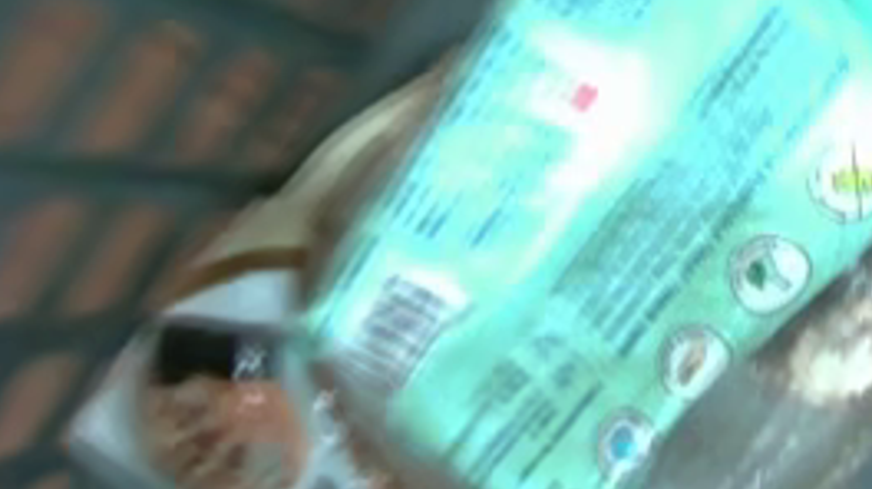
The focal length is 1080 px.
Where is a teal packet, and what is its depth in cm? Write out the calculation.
Location: (711, 94)
Edges: (454, 75), (798, 309)
Span in the image = sqrt((798 - 454)^2 + (309 - 75)^2) = 416 px
Actual span: about 6.8 cm
Depth = focal length * actual span / span in the image = 1080 * 6.8 / 416 = 17.7 cm
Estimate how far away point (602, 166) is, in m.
0.173
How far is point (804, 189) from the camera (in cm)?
16.0
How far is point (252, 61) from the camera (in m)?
0.195
